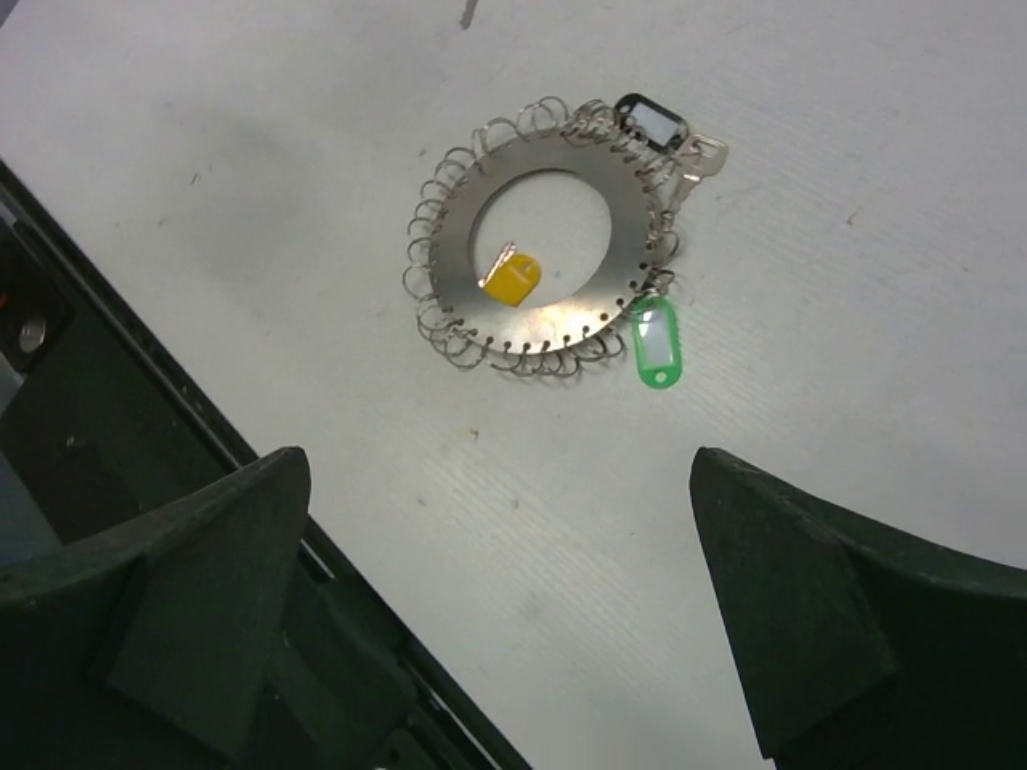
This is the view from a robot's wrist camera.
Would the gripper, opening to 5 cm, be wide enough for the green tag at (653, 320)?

Yes.

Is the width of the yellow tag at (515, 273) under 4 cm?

Yes.

